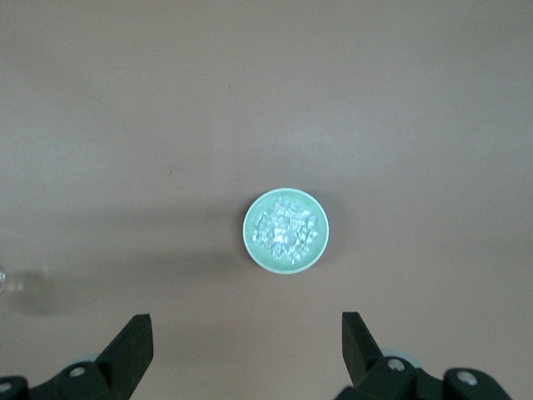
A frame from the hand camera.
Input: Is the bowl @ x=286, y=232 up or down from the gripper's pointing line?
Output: It's down in the gripper's frame.
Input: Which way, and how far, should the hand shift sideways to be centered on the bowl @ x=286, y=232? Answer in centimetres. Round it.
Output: 4 centimetres right, approximately.
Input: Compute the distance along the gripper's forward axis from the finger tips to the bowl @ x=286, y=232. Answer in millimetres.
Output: 370 millimetres more.
